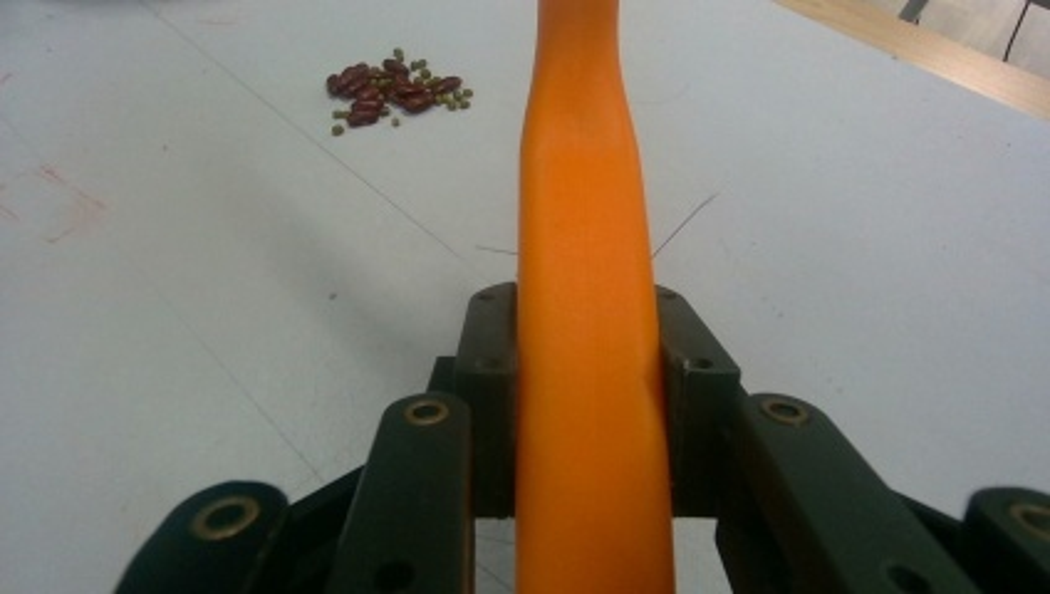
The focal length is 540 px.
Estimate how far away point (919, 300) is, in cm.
22.8
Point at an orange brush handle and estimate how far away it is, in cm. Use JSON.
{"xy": [593, 503], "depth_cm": 7.3}
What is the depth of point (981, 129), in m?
0.297
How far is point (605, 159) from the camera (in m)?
0.099
